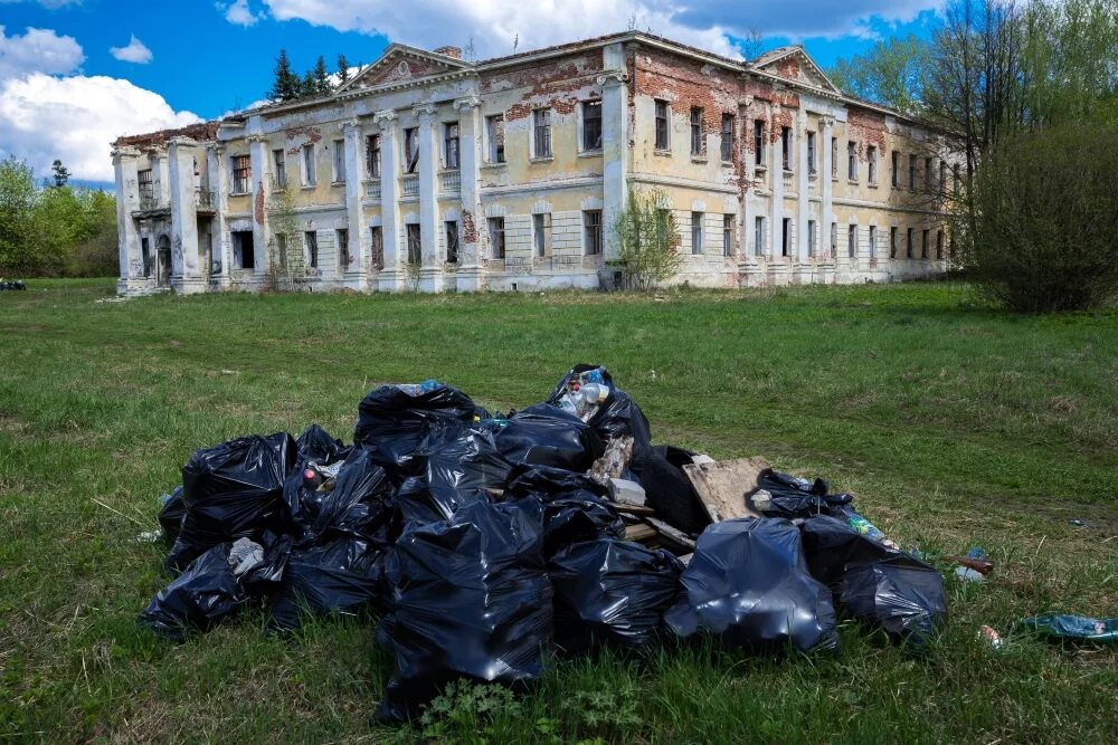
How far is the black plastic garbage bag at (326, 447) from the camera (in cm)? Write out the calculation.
Edges: (295, 446), (350, 446)
Actual size ≈ 32.8 cm
Size in pixels = 350 − 295 = 55 px
Focal length ≈ 880 px
Distance = focal length × actual size ÷ size in pixels = 880 × 32.8 ÷ 55 = 524.8 cm
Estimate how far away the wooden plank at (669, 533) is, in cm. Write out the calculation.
Edges: (643, 519), (694, 547)
Actual size ≈ 26.6 cm
Size in pixels = √((694 − 643)² + (547 − 519)²) = 58 px
Distance = focal length × actual size ÷ size in pixels = 880 × 26.6 ÷ 58 = 403.6 cm
